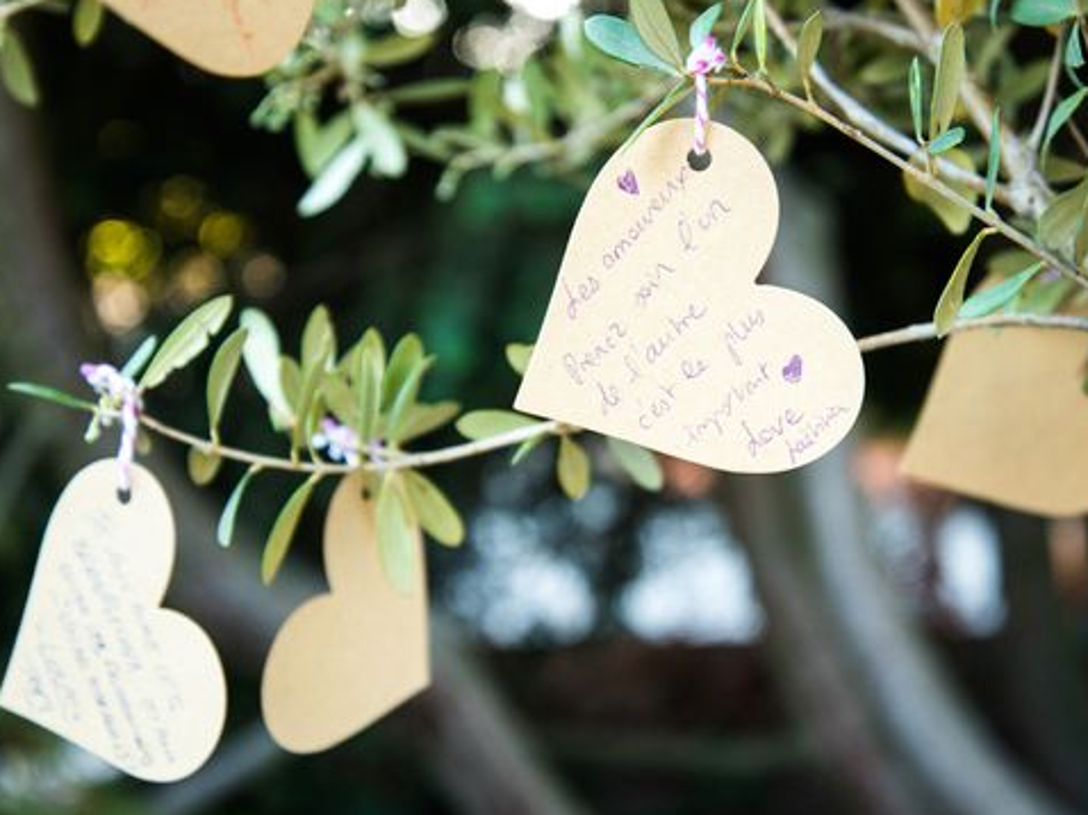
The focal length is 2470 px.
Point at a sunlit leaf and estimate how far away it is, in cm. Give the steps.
Location: (285, 529)
Opposite edges: (260, 579), (310, 476)
Size in pixels = √((310 - 260)² + (579 - 476)²) = 114 px
True size ≈ 3.5 cm
Depth = focal length · true size / size in pixels = 2470 · 3.5 / 114 = 75.8 cm
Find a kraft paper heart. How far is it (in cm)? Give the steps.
Location: (688, 317)
Opposite edges: (606, 167), (775, 467)
Size in pixels = √((775 - 606)² + (467 - 167)²) = 344 px
True size ≈ 9.9 cm
Depth = focal length · true size / size in pixels = 2470 · 9.9 / 344 = 71.1 cm
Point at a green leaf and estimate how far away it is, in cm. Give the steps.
Location: (397, 533)
Opposite edges: (390, 474), (406, 590)
Size in pixels = √((406 - 390)² + (590 - 474)²) = 117 px
True size ≈ 3.7 cm
Depth = focal length · true size / size in pixels = 2470 · 3.7 / 117 = 78.1 cm
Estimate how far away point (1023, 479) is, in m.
0.847
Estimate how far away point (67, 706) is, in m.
0.777
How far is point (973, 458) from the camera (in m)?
0.842
